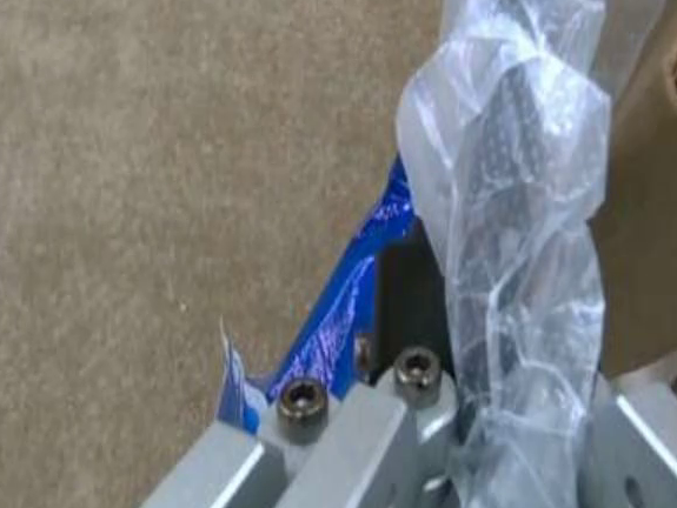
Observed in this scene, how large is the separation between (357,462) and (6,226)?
0.449 m

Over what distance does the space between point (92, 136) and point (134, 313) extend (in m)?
0.121

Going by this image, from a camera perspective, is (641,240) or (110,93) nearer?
(641,240)

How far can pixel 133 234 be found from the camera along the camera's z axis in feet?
1.469

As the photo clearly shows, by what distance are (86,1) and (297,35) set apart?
183mm

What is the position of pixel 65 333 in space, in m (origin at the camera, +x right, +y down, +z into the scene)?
(-0.190, 0.042, 0.427)

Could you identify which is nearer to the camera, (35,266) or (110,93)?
(35,266)

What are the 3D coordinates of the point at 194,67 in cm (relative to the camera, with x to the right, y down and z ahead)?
(-11.8, -11.7, 49.2)

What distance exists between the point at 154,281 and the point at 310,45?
0.196 metres

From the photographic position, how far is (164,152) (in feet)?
1.536

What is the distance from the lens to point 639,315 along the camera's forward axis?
128mm

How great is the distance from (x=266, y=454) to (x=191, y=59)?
0.449 meters

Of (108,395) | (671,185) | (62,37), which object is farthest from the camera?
(62,37)

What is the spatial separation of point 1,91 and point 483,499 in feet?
1.666

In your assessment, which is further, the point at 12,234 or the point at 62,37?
the point at 62,37

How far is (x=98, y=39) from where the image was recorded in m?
0.502

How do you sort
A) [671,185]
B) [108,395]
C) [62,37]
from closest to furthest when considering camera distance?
[671,185], [108,395], [62,37]

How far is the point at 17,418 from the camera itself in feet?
1.346

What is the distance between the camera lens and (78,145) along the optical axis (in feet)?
1.547

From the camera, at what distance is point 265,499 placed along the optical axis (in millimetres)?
85

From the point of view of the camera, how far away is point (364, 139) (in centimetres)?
46.9

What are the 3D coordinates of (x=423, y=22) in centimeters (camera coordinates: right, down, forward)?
(7.6, -15.5, 50.4)

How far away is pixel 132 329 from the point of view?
0.426 metres
